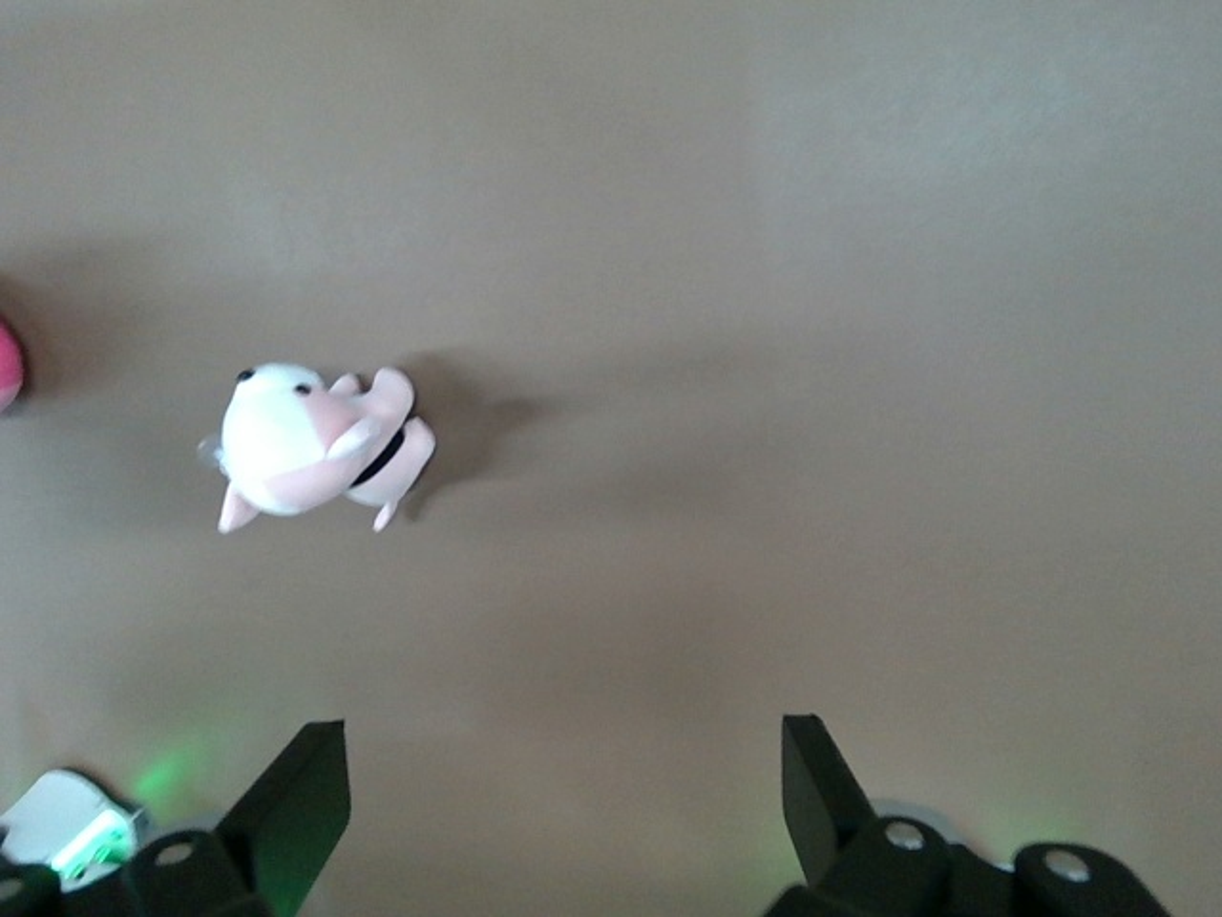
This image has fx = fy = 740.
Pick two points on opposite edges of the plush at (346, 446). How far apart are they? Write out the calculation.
True size ≈ 18.2 cm
Edge pixels: (216, 448), (434, 445)
Size in pixels = √((434 − 216)² + (448 − 445)²) = 218 px
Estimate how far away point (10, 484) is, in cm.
84.9
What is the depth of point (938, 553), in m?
0.59
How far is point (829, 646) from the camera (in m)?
0.64
